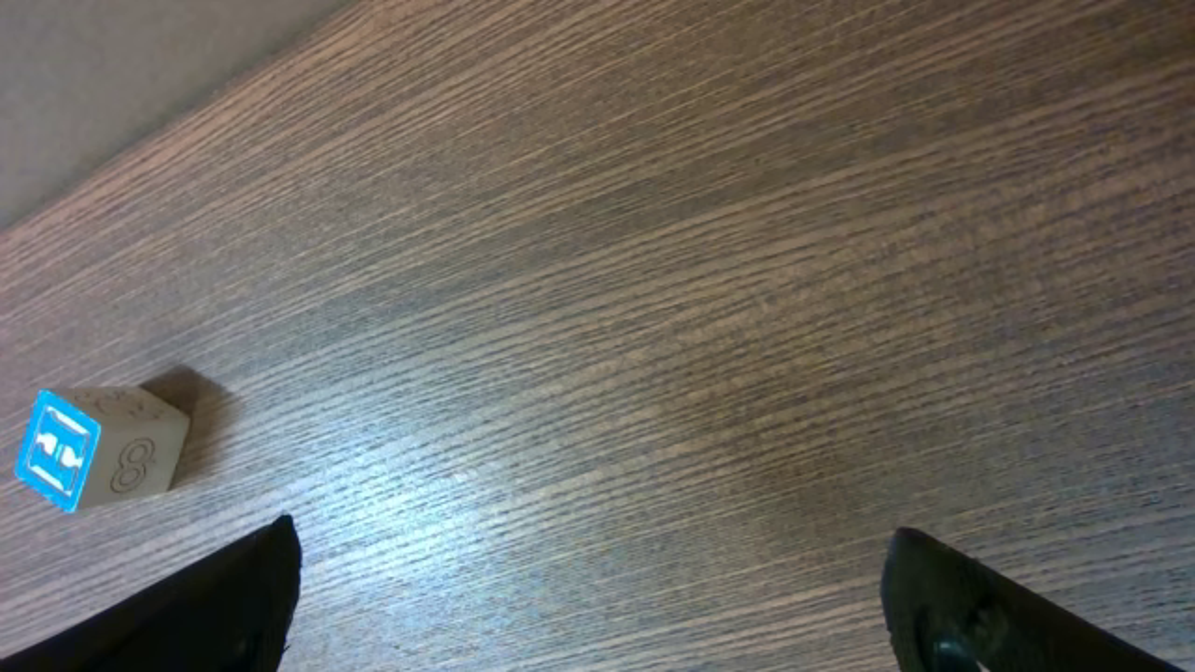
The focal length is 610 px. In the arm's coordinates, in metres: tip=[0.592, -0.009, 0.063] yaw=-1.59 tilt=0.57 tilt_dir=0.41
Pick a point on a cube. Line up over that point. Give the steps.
Cube: at (105, 435)
Going straight down, the gripper lands at: (659, 486)
Gap right in the picture ≈ -0.160 m
Gap up in the picture ≈ 0.011 m
Picture right, in the arm's axes = (cos(yaw), sin(yaw)) = (cos(-1.59), sin(-1.59)) = (-0.019, -1.000)
Picture up, in the arm's axes = (-sin(yaw), cos(yaw)) = (1.000, -0.019)
Move = gap right × picture right + gap up × picture up = -0.160 × (-0.019, -1.000) + 0.011 × (1.000, -0.019) = (0.014, 0.160) m
Target = tip + move = (0.592, -0.009) + (0.014, 0.160) = (0.606, 0.151) m
Length of the move = √(0.014² + 0.160²) = 0.161 m
Lined up already (within 0.02 m)? 0.161 ≥ 0.02, so no
